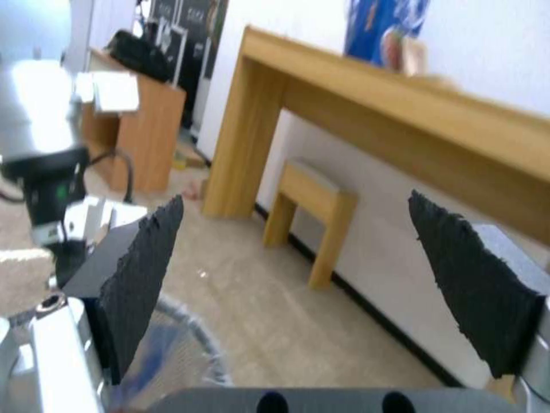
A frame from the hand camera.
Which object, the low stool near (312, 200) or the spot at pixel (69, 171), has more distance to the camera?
low stool near (312, 200)

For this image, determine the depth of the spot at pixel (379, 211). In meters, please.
1.49

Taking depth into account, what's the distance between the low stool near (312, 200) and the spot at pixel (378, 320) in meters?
0.59

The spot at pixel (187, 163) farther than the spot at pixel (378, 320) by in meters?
0.69

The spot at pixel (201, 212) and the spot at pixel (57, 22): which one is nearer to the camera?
spot at pixel (57, 22)

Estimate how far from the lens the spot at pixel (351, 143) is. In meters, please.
1.49

